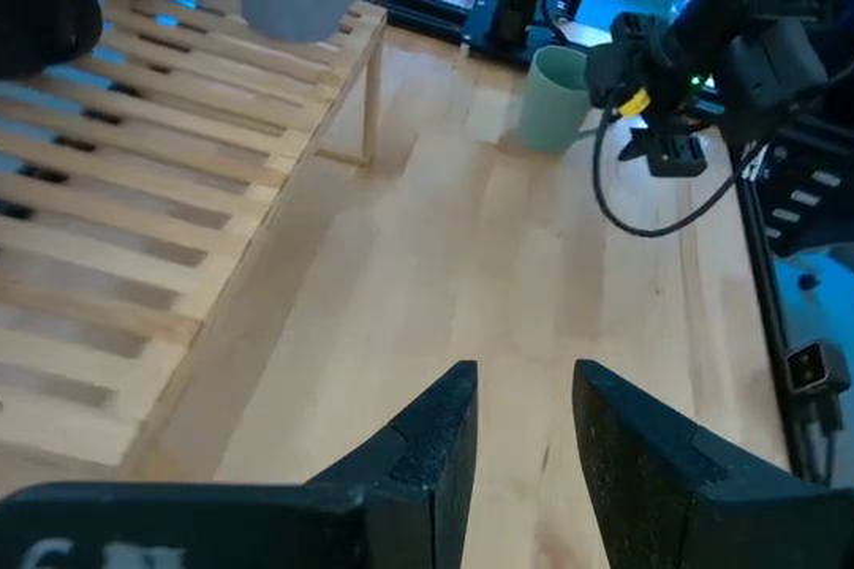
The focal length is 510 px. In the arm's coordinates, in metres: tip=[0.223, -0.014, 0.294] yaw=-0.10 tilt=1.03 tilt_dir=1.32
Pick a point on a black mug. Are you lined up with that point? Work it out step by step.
Black mug: pixel (26, 33)
Where the gripper would land if it went straight down: below the image
Offset right in the image ≈ -0.238 m
Offset up in the image ≈ 0.223 m
Image right, in the arm's axes = (cos(yaw), sin(yaw)) = (cos(-0.10), sin(-0.10)) = (0.995, -0.100)
Image up, in the arm's axes = (-sin(yaw), cos(yaw)) = (0.100, 0.995)
Move = offset right × image right + offset up × image up = -0.238 × (0.995, -0.100) + 0.223 × (0.100, 0.995) = (-0.215, 0.246) m
Goal = tip + move = (0.223, -0.014) + (-0.215, 0.246) = (0.008, 0.232) m
Distance to move = √((-0.215)² + 0.246²) = 0.327 m
Lined up (within 0.02 m)? 0.327 ≥ 0.02, so no
